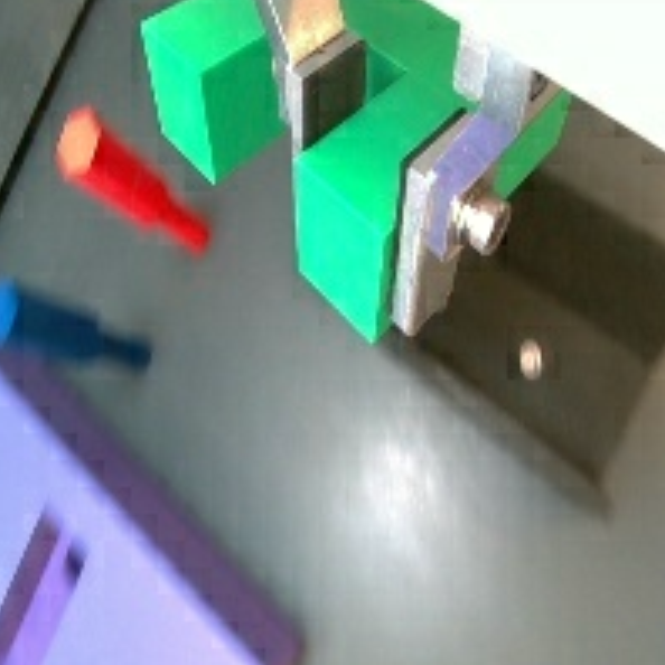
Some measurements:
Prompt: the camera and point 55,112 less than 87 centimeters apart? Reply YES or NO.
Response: YES

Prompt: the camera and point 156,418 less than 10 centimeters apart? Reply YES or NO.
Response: NO

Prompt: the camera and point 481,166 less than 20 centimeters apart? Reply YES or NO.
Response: YES

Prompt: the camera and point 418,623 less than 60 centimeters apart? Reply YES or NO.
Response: YES

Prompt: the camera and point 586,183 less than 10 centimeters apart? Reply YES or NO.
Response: NO

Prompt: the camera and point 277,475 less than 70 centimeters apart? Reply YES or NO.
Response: YES

